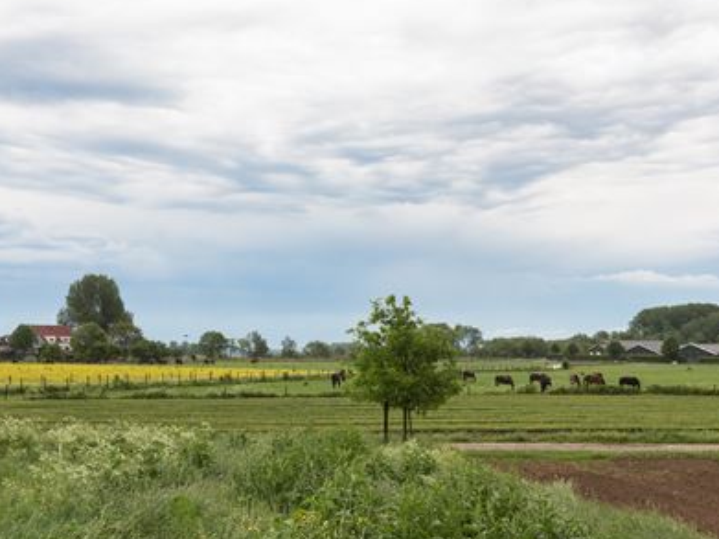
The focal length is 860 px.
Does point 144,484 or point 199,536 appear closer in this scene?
point 199,536

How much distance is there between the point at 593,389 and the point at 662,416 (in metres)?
21.0

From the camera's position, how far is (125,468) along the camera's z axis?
13.4 meters

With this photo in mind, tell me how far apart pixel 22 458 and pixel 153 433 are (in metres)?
4.32

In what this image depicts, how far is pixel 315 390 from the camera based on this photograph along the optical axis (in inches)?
2455

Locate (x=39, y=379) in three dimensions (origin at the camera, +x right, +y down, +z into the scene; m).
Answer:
(-27.88, 9.71, 75.44)

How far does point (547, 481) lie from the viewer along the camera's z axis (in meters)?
20.3

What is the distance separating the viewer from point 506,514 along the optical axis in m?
8.93

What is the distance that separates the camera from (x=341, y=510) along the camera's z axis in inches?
370

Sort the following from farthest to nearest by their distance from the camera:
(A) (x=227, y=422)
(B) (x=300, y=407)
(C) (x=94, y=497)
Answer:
(B) (x=300, y=407) > (A) (x=227, y=422) > (C) (x=94, y=497)

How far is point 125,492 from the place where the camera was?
1204 centimetres

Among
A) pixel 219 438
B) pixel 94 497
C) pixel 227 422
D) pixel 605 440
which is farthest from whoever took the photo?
pixel 227 422

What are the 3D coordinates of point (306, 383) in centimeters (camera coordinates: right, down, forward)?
(-444, 961, 7185)

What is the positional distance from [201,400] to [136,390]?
9.05 metres

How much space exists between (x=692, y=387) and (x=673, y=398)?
7.22 metres

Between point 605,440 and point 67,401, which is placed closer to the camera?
point 605,440

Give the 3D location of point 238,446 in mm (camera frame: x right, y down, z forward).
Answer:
(-2558, 3747, 18124)

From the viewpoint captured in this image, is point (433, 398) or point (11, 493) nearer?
point (11, 493)

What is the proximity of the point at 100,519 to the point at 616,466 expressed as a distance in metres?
19.1

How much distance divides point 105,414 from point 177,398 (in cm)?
1213

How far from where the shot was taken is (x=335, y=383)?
6487cm

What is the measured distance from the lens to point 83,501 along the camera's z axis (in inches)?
418

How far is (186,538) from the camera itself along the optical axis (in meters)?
8.90
